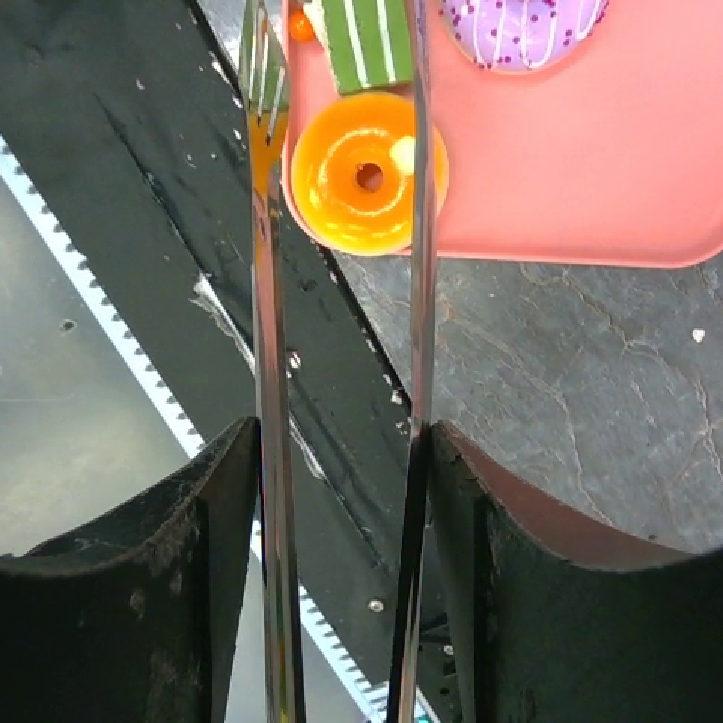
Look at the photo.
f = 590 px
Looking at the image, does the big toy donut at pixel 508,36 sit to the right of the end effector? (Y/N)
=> Y
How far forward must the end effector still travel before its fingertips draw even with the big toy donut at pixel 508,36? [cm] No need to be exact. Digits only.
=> 17
